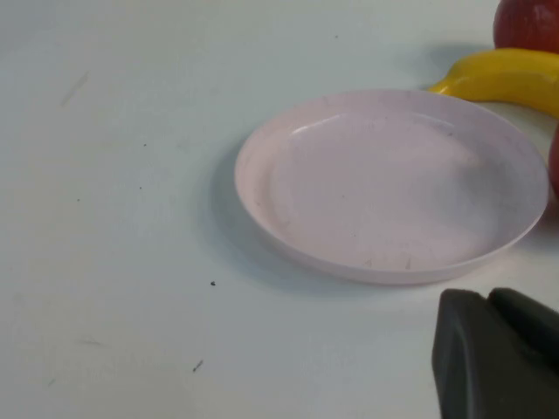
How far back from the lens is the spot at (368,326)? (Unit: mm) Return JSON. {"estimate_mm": 261}
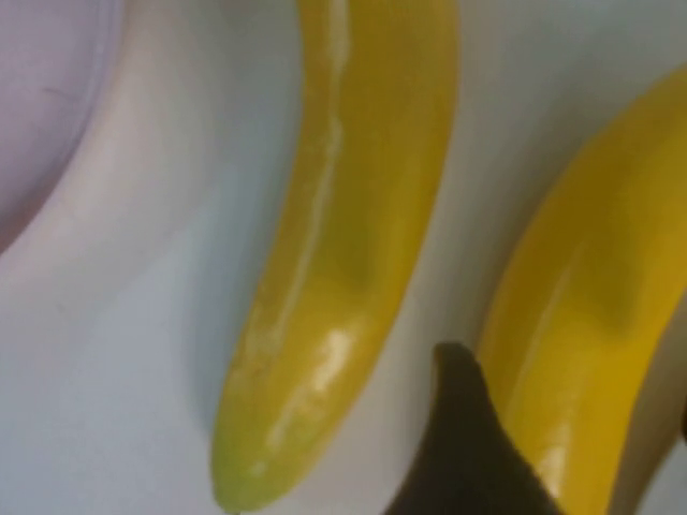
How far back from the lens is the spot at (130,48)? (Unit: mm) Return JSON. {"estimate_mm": 181}
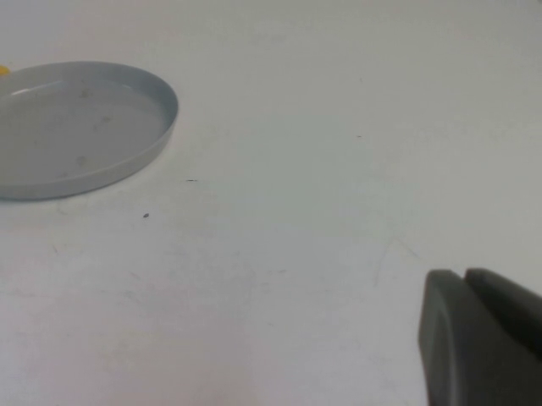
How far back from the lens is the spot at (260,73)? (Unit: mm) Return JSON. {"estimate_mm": 524}
